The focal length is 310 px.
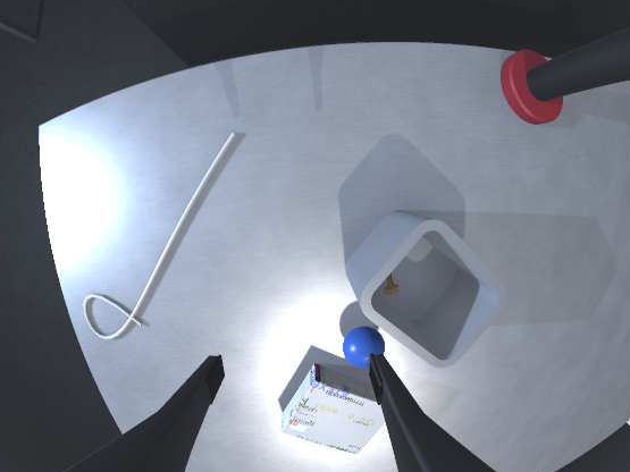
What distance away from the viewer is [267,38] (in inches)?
30.84

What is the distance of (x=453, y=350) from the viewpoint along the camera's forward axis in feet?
0.757

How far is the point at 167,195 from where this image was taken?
28.3cm

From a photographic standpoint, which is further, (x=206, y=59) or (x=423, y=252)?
(x=206, y=59)

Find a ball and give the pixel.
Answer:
[362, 346]

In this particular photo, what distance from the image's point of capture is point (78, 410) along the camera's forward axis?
108.1cm

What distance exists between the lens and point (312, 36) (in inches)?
32.13

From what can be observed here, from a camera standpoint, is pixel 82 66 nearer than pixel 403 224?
No

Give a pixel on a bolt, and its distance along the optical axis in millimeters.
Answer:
(391, 286), 291 millimeters

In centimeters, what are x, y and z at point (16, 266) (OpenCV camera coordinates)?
(-140.3, 14.4, 95.4)

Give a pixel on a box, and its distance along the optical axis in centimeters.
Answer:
(333, 411), 28.9 centimeters

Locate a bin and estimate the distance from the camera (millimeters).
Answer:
(425, 286), 302 millimeters

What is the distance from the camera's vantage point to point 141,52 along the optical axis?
84.7 cm

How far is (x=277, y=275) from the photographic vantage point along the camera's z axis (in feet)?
0.981

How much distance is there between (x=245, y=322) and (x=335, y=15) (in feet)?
2.645

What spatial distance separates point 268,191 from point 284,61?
13.0cm

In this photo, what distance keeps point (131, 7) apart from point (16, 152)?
102.3cm

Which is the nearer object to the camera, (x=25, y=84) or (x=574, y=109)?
(x=574, y=109)

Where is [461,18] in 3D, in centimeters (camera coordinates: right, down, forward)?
(44.3, -65.9, 69.4)

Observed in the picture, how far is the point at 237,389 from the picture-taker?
320mm

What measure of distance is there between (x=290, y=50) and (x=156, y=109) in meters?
0.148
